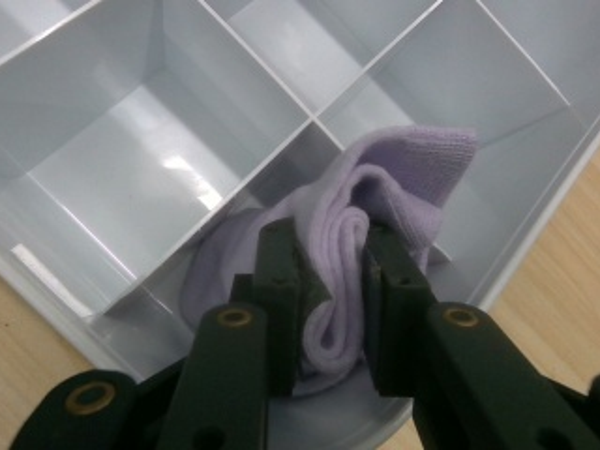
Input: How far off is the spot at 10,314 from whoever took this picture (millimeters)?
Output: 136 mm
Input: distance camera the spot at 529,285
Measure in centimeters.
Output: 19.7 cm
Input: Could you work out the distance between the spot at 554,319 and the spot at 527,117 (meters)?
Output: 0.100 m
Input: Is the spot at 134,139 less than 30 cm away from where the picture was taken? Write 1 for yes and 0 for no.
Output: 1
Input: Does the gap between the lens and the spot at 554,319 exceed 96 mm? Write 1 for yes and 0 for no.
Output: 1
